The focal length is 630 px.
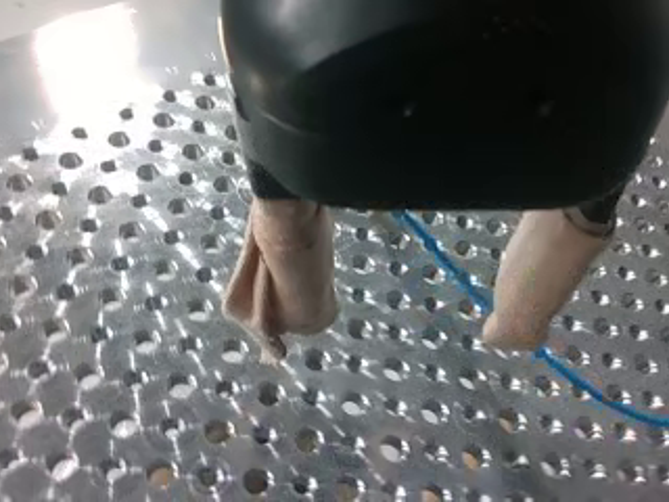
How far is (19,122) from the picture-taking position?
0.845 feet

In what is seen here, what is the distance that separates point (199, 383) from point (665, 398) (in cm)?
17.2

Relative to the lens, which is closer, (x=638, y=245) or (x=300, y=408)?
(x=300, y=408)

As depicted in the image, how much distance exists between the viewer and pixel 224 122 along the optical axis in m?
0.274

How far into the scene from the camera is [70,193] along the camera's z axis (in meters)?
0.243

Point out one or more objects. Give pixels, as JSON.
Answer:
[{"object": "blue cable", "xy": [456, 277]}]

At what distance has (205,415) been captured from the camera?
0.673ft

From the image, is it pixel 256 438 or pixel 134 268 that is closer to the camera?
pixel 256 438

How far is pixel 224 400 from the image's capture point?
0.685 ft

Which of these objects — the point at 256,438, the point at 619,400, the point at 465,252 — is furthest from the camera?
the point at 465,252

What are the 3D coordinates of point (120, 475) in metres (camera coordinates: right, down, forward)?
(-0.063, 0.067, 0.192)

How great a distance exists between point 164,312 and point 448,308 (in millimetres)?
103

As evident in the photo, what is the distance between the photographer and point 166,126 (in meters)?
0.271

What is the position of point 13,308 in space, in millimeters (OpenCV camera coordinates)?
(-104, 19, 216)

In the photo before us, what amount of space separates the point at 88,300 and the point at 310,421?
0.085 meters

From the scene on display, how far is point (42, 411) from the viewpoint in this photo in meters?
0.199

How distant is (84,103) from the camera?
0.878ft

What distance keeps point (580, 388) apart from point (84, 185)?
200 millimetres
